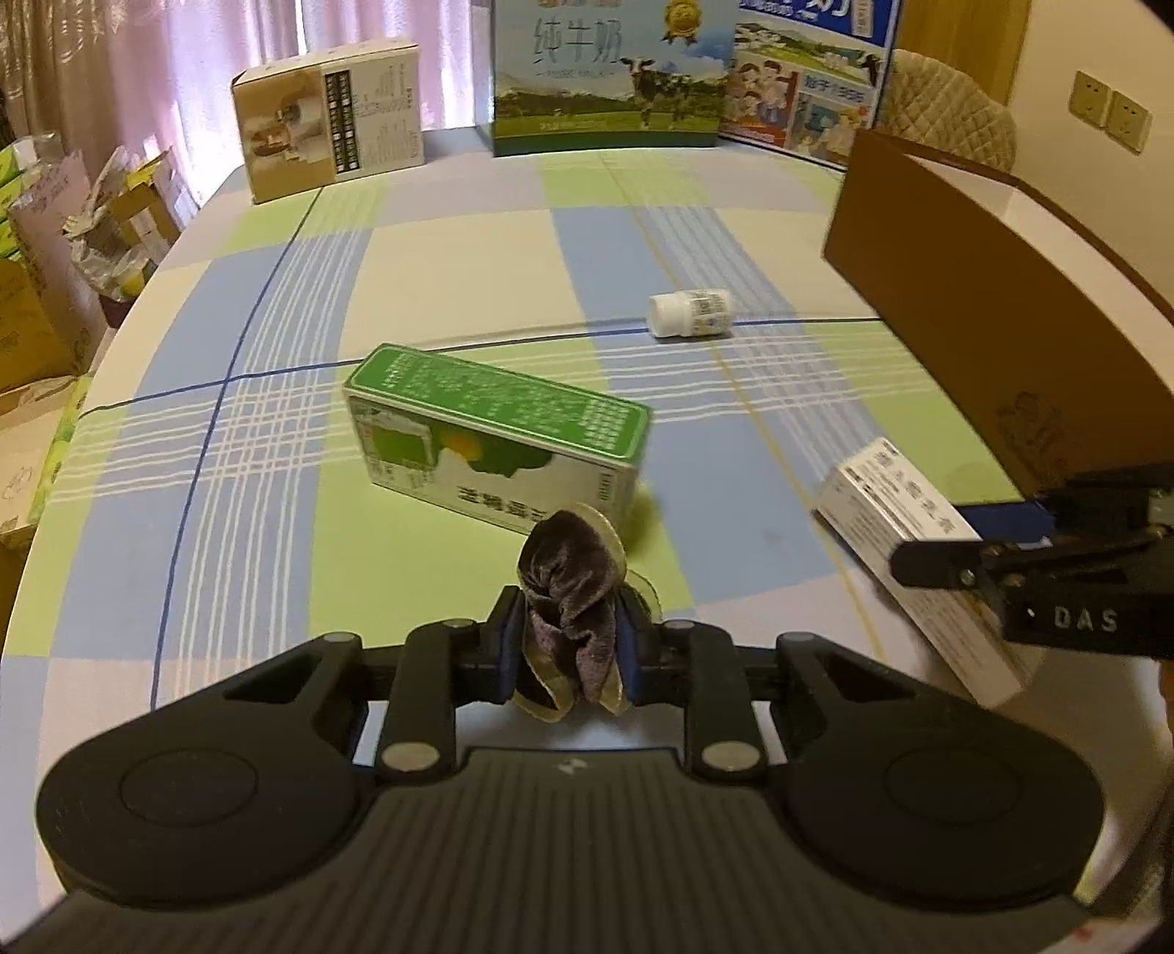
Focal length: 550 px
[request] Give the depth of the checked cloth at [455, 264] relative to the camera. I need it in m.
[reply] 0.354 m.
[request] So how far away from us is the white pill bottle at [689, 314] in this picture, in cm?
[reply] 29.8 cm.
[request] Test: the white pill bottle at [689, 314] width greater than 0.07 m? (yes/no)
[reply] No.
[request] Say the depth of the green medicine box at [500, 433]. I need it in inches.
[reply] 7.2 in.
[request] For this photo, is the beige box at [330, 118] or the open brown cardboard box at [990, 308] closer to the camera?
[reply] The open brown cardboard box.
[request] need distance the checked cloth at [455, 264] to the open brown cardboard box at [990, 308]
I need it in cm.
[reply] 34.9 cm.
